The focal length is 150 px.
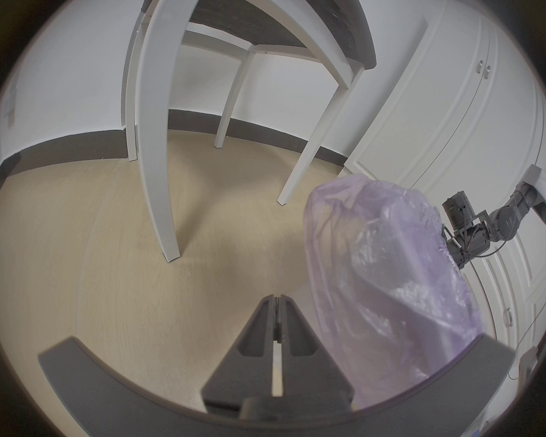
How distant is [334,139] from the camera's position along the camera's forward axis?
3.064 feet

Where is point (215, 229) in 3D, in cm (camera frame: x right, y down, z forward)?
(-12.2, 2.4, 30.8)

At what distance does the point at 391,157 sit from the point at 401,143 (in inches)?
3.53

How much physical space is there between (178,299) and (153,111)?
242 millimetres

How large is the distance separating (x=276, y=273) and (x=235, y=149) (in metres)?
0.55

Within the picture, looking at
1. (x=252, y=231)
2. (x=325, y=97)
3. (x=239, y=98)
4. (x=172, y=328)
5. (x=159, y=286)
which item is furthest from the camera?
(x=325, y=97)

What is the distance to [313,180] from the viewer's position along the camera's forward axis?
0.69m

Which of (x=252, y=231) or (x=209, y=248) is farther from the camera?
(x=252, y=231)

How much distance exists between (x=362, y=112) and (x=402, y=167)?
544mm

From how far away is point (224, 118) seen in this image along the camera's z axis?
1.567 ft

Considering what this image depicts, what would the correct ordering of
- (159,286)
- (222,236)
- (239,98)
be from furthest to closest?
(239,98) > (222,236) > (159,286)

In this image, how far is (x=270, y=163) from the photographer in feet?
2.09

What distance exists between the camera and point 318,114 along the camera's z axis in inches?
29.63

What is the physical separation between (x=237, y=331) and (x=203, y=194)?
1.032 feet

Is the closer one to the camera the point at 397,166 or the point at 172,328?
the point at 172,328

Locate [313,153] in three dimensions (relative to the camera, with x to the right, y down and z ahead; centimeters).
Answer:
(10.1, -16.1, 34.8)

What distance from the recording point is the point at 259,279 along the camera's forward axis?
27.1 cm

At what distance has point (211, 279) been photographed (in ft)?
0.77

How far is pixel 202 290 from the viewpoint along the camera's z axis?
0.22 metres

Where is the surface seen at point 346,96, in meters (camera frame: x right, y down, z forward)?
(0.158, -0.262, 0.246)

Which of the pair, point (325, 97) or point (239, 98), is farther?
point (325, 97)

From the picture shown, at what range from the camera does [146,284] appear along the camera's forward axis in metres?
0.18

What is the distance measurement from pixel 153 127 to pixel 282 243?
32.2 cm
